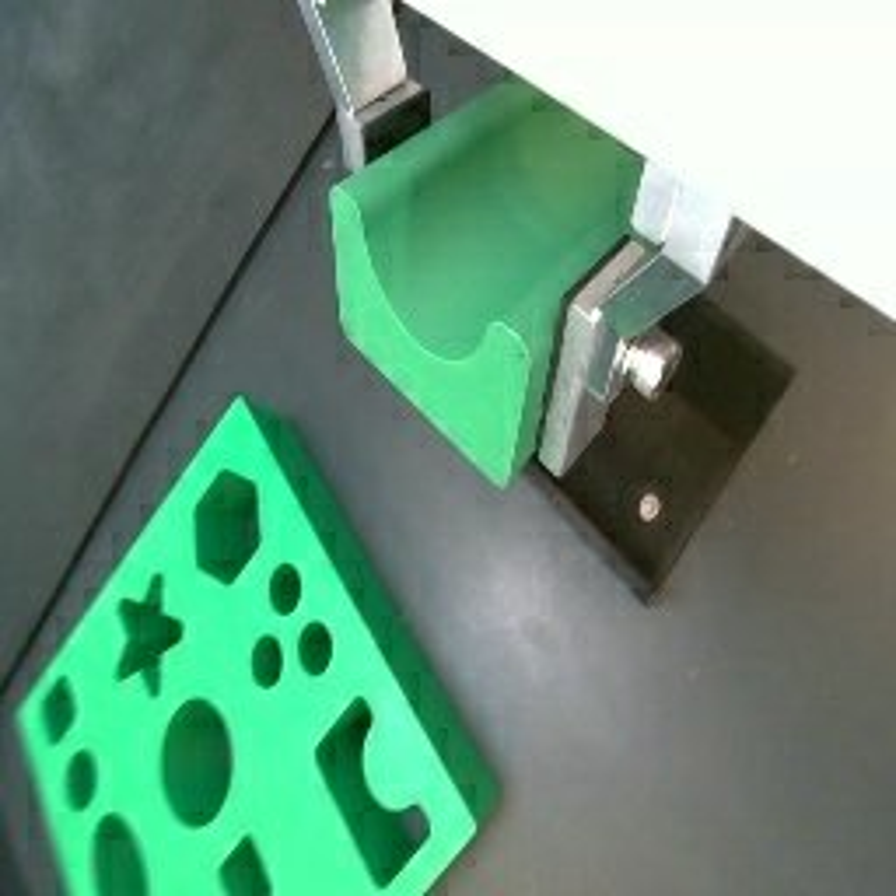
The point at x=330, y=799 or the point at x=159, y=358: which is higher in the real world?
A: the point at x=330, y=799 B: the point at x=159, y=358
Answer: A: the point at x=330, y=799
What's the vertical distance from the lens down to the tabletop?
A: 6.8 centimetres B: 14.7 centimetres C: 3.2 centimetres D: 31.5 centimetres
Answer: D: 31.5 centimetres
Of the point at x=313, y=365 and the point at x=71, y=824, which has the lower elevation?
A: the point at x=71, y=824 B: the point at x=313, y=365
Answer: B: the point at x=313, y=365
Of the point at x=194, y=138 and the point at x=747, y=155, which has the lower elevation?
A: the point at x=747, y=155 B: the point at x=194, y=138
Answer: B: the point at x=194, y=138
